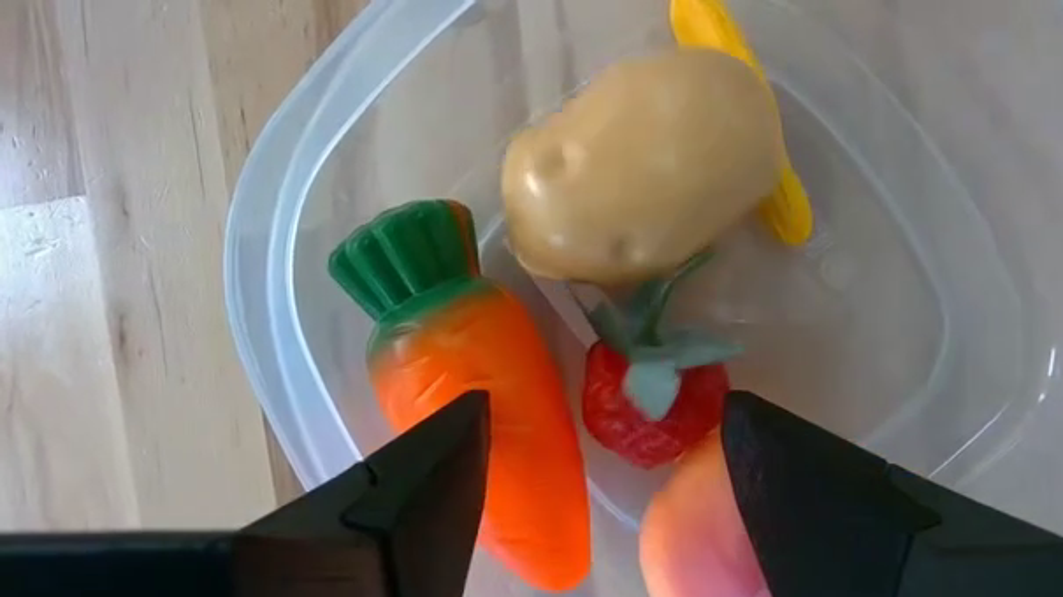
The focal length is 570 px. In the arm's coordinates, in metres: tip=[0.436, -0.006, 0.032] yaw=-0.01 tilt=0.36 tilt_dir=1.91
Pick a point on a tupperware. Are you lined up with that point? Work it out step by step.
Tupperware: pixel (926, 327)
Where the gripper would land: (621, 410)
Error right in the picture ≈ 0.075 m
Error up in the picture ≈ 0.017 m
Picture right, in the arm's axes = (cos(yaw), sin(yaw)) = (cos(-0.01), sin(-0.01)) = (1.000, -0.010)
Picture up, in the arm's axes = (-sin(yaw), cos(yaw)) = (0.010, 1.000)
Move = error right * picture right + error up * picture up = 0.075 * (1.000, -0.010) + 0.017 * (0.010, 1.000) = (0.075, 0.016) m
New position = tip + move = (0.436, -0.006) + (0.075, 0.016) = (0.511, 0.010) m
Distance to move = sqrt(0.075^2 + 0.016^2) = 0.077 m
Lined up (within 0.02 m)? 0.077 >= 0.02, so no
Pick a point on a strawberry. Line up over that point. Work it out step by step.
Strawberry: pixel (658, 383)
Where the gripper would land: (621, 410)
Error right in the picture ≈ 0.008 m
Error up in the picture ≈ 0.006 m
Picture right, in the arm's axes = (cos(yaw), sin(yaw)) = (cos(-0.01), sin(-0.01)) = (1.000, -0.010)
Picture up, in the arm's axes = (-sin(yaw), cos(yaw)) = (0.010, 1.000)
Move = error right * picture right + error up * picture up = 0.008 * (1.000, -0.010) + 0.006 * (0.010, 1.000) = (0.008, 0.006) m
New position = tip + move = (0.436, -0.006) + (0.008, 0.006) = (0.444, 0.000) m
Distance to move = sqrt(0.008^2 + 0.006^2) = 0.010 m
Lined up to begin with (within 0.02 m)? 0.010 < 0.02, so yes
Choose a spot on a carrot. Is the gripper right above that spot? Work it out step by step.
Carrot: pixel (454, 345)
Where the gripper would land: (621, 410)
Error right in the picture ≈ -0.033 m
Error up in the picture ≈ 0.015 m
Picture right, in the arm's axes = (cos(yaw), sin(yaw)) = (cos(-0.01), sin(-0.01)) = (1.000, -0.010)
Picture up, in the arm's axes = (-sin(yaw), cos(yaw)) = (0.010, 1.000)
Move = error right * picture right + error up * picture up = -0.033 * (1.000, -0.010) + 0.015 * (0.010, 1.000) = (-0.033, 0.015) m
New position = tip + move = (0.436, -0.006) + (-0.033, 0.015) = (0.403, 0.009) m
Distance to move = sqrt((-0.033)^2 + 0.015^2) = 0.036 m
Lined up (within 0.02 m)? 0.036 >= 0.02, so no
